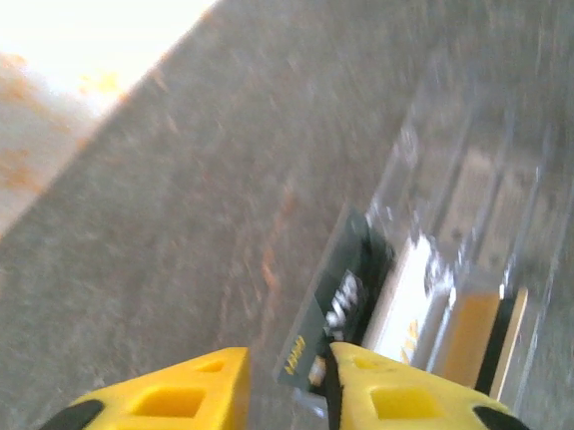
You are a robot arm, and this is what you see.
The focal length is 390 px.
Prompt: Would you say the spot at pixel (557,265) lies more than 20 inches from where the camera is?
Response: nope

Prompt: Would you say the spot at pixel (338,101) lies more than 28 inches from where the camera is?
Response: nope

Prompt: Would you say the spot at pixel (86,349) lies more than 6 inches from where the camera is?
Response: yep

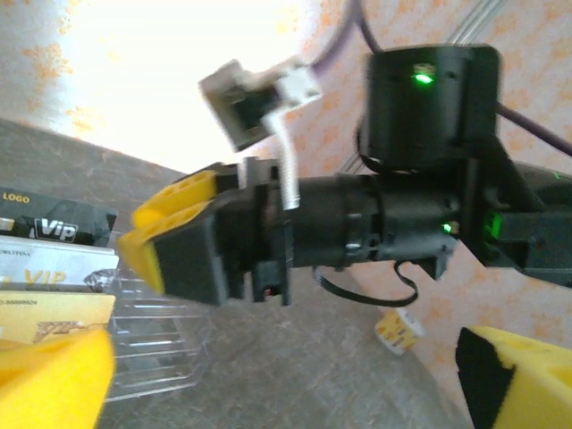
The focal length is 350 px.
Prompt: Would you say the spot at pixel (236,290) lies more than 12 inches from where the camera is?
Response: nope

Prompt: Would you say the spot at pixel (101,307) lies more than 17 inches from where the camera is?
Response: nope

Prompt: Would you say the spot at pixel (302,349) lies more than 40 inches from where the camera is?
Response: nope

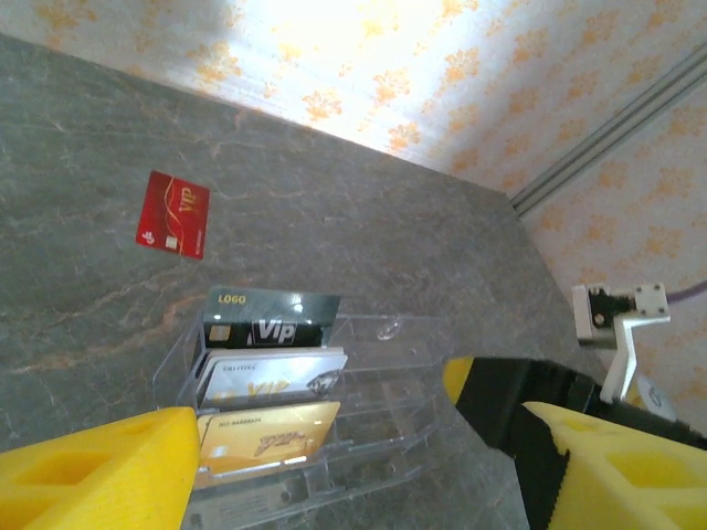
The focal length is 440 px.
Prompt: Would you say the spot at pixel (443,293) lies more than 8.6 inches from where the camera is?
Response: yep

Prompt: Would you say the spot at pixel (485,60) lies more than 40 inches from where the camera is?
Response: nope

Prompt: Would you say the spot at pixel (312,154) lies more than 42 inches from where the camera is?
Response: nope

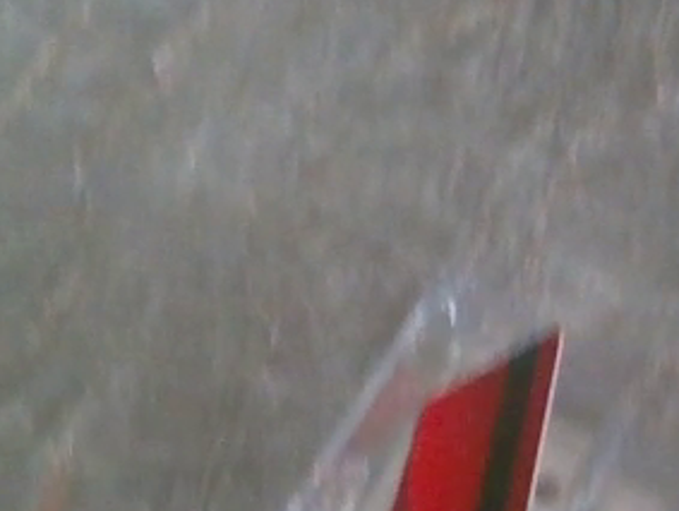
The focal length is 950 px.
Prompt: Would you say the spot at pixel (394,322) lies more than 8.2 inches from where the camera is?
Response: yep

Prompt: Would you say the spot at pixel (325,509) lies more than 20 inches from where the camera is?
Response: nope

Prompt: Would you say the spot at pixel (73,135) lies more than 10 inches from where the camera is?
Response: yep

